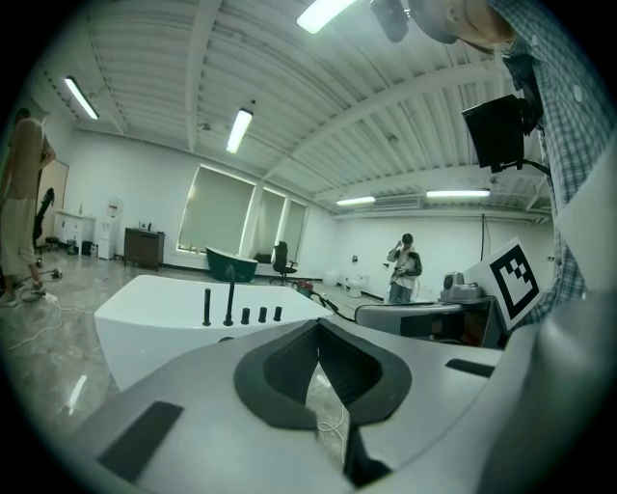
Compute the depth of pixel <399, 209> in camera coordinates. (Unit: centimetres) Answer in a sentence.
Pixel <399, 209> lies at roughly 349.4 cm from the camera.
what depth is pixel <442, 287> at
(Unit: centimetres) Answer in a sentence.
Pixel <442, 287> appears at a camera distance of 274.9 cm.
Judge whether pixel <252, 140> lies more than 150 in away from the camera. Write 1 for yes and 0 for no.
0
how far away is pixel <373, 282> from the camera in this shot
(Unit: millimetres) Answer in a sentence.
From where the picture was taken, pixel <373, 282> is about 4221 mm away.
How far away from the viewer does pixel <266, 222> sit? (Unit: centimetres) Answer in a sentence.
In this image, the depth of pixel <266, 222> is roughly 417.2 cm.
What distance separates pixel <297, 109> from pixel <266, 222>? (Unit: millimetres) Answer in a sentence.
As the crow flies, pixel <297, 109> to pixel <266, 222> is 3078 mm.
